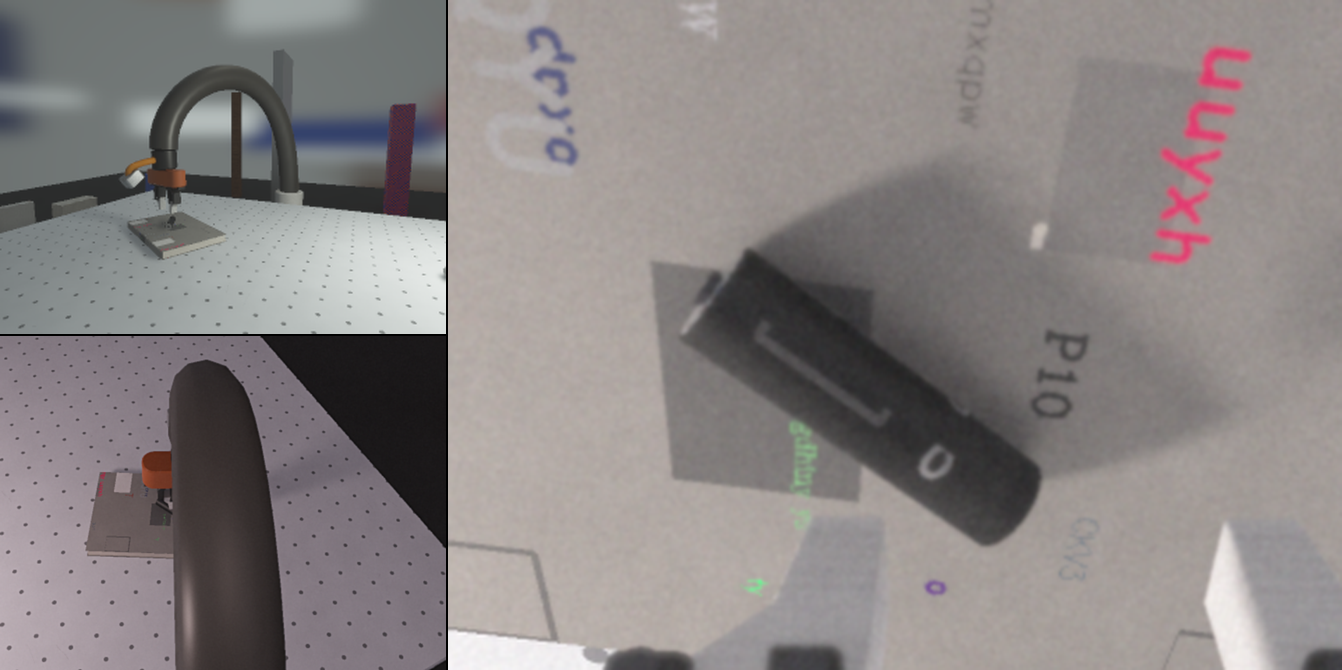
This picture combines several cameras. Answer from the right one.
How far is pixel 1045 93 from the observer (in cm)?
9.8

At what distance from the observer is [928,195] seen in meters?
0.106

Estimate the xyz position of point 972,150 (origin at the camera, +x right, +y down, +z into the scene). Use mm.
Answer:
(9, -21, 103)

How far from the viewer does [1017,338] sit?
11.5 cm

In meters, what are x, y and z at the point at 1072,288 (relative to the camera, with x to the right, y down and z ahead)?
(0.023, -0.006, 0.110)

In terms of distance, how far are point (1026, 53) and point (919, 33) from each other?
0.012 meters

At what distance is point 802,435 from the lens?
127 millimetres

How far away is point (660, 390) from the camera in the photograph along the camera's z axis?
0.414 ft

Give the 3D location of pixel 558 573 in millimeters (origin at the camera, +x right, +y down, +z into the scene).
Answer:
(-58, 41, 149)

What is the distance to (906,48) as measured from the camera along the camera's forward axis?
3.86 inches

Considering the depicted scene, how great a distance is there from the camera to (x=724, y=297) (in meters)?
0.102

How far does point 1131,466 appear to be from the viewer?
0.123 m

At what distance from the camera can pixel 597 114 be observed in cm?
10.6
